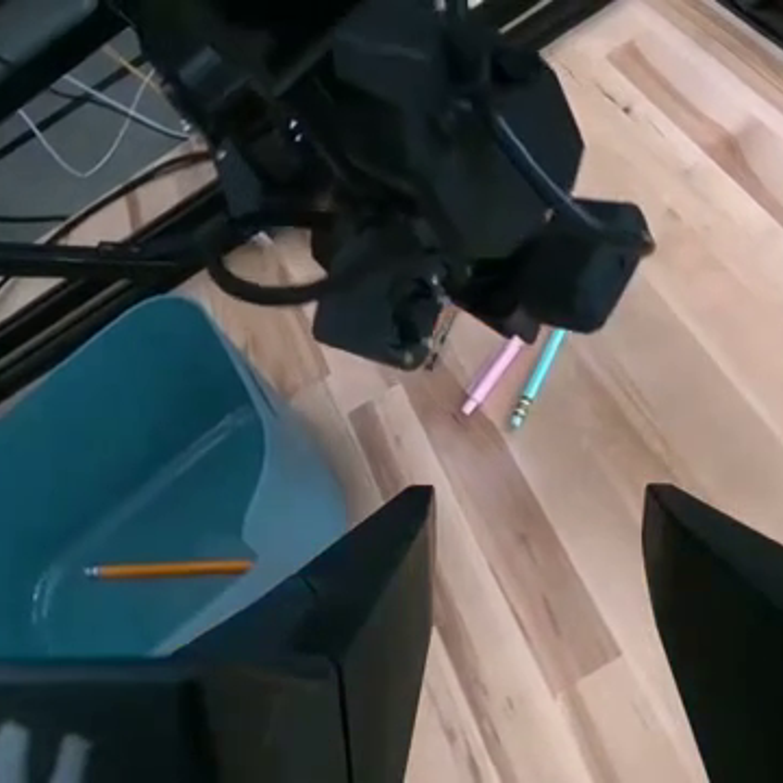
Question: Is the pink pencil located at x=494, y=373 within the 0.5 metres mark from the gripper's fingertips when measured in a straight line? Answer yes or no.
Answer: Yes.

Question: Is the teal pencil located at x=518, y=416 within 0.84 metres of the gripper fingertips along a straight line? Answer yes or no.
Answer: Yes.

